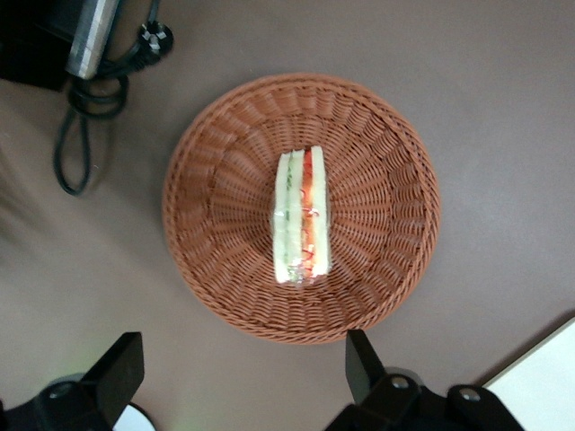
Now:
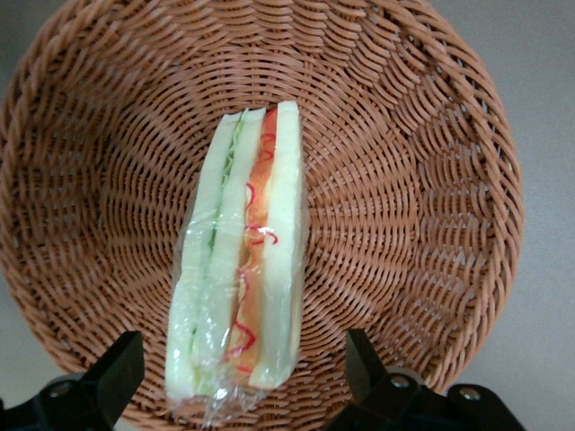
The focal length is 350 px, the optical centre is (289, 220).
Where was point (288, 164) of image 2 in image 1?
[320, 179]
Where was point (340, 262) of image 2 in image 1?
[349, 231]
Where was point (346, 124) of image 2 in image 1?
[347, 154]
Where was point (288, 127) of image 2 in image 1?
[318, 160]
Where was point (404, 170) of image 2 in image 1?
[381, 177]
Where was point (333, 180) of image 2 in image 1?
[342, 185]
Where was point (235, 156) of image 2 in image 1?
[292, 176]
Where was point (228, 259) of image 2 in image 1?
[296, 224]
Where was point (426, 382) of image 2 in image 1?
[398, 290]
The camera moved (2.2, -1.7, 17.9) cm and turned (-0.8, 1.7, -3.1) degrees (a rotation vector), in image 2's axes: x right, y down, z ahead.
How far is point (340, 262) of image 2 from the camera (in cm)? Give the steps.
In image 1: (349, 231)
Lens distortion: small
Without the rotation = (349, 231) rotated by (0.8, -1.7, 3.1) degrees = (338, 229)
Disparity in y = 229 - 262 = -33 px
Pixels from centre = 229 - 220 = 9 px
Depth = (focal length * move down - pixels from centre * move ahead) / disparity = (350 * (-1.7) - 9 * 17.9) / (-33) = (-595 - 161.1) / (-33) = -756.1 / (-33) = 22.9 cm
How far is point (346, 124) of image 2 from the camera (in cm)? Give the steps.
In image 1: (347, 154)
Lens distortion: small
Without the rotation = (347, 154) rotated by (0.8, -1.7, 3.1) degrees = (340, 152)
Disparity in y = 152 - 124 = 28 px
Pixels from centre = 152 - 220 = -68 px
Depth = (focal length * move down - pixels from centre * move ahead) / disparity = (350 * (-1.7) - (-68) * 17.9) / 28 = (-595 - (-1217.2)) / 28 = 622.2 / 28 = 22.2 cm
